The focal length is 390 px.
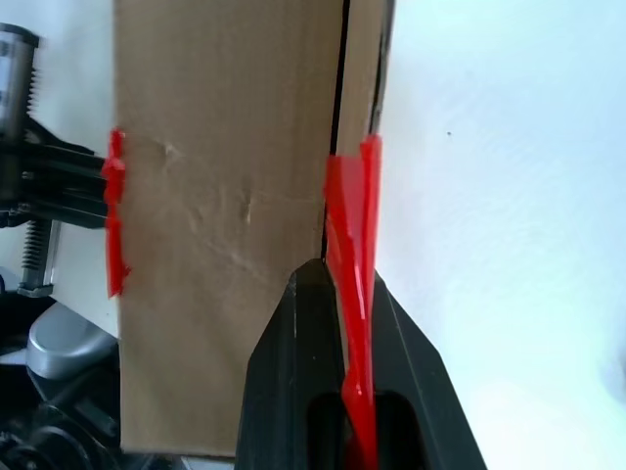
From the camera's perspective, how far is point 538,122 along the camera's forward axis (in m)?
0.160

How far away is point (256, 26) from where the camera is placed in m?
0.101

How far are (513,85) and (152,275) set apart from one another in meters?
0.159

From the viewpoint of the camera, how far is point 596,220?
0.158 meters

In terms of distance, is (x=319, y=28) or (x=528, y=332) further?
(x=528, y=332)

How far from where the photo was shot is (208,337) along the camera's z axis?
110mm

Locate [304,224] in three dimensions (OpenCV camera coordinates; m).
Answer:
(0.000, -0.002, 0.103)

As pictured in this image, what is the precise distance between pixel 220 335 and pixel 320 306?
47 millimetres

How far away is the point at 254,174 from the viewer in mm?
104

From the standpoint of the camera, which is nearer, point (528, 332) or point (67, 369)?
point (528, 332)

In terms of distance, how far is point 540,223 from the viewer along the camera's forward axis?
16.5 centimetres

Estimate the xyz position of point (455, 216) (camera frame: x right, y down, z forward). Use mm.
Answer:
(68, -7, 177)

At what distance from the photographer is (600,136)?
0.502 ft

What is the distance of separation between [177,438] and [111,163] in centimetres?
7.9

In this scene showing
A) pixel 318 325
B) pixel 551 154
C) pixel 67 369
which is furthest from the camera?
pixel 67 369

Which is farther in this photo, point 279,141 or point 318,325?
point 279,141

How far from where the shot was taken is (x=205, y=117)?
0.107 metres

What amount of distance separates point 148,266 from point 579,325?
0.573ft

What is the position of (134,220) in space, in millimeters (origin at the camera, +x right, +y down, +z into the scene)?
(-51, -4, 115)

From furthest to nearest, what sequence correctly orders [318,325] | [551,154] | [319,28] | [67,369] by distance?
1. [67,369]
2. [551,154]
3. [319,28]
4. [318,325]

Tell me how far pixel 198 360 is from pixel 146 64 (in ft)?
0.271

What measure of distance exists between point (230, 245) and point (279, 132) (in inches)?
1.34

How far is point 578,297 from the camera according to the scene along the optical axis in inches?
6.42
